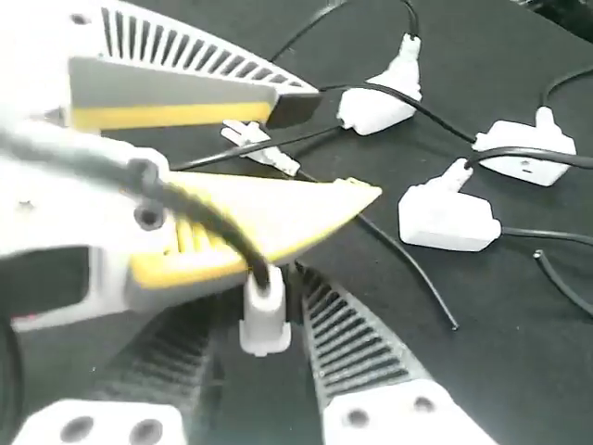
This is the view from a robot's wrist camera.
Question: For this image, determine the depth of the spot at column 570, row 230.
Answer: About 26.3 centimeters

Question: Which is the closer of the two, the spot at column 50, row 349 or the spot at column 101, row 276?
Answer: The spot at column 101, row 276

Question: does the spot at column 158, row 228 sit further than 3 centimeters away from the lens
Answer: Yes

